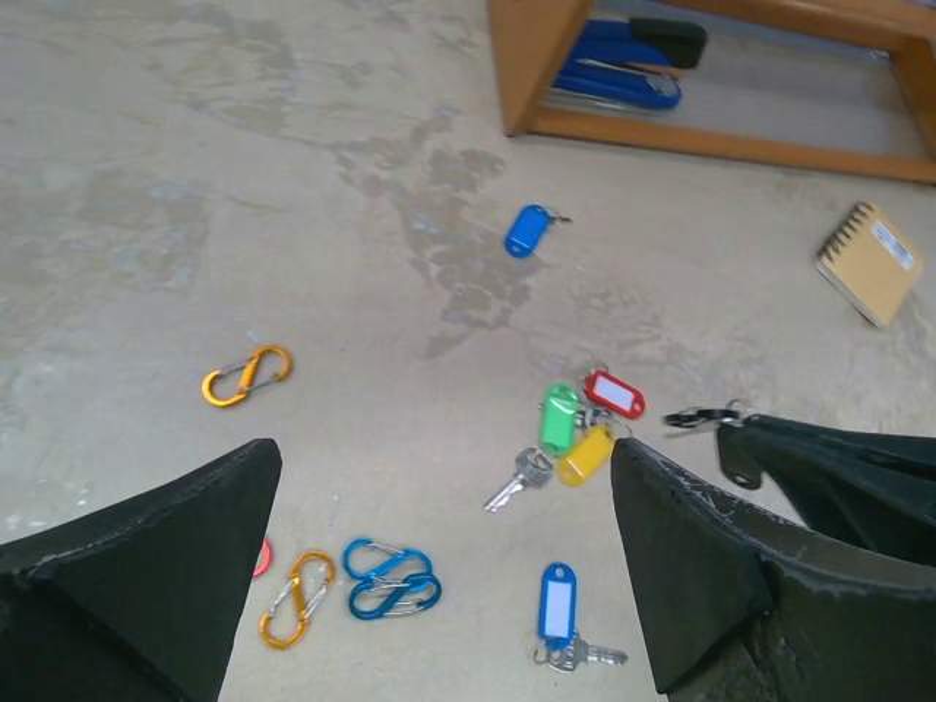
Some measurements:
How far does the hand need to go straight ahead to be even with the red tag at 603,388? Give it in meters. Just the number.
0.167
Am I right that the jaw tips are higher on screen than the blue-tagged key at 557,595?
yes
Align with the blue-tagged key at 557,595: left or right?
right
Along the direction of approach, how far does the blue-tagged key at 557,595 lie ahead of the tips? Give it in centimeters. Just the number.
4.2
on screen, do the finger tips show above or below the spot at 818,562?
above
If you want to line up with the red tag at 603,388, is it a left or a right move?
right
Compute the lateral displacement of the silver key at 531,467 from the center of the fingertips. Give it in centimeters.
4.5 to the right
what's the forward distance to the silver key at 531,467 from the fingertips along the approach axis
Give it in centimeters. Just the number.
11.2
